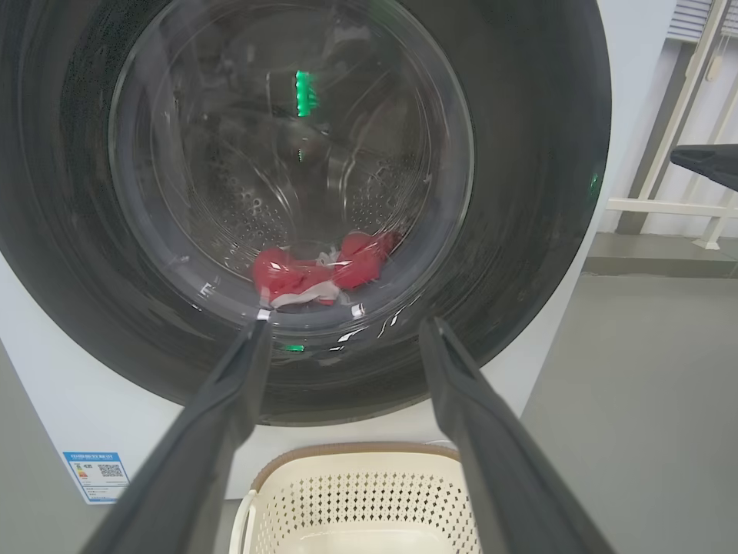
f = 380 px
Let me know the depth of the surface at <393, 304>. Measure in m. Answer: Looks like 0.391 meters.
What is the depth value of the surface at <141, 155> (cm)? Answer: Estimated at 30.5 centimeters.
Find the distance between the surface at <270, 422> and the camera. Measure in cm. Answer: The surface at <270, 422> sits about 38.2 centimeters away.
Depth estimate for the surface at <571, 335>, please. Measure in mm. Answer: Roughly 974 millimeters.
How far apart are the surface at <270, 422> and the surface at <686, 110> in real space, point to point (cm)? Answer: I get 155.1 centimeters.
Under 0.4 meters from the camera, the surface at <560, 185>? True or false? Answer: True.
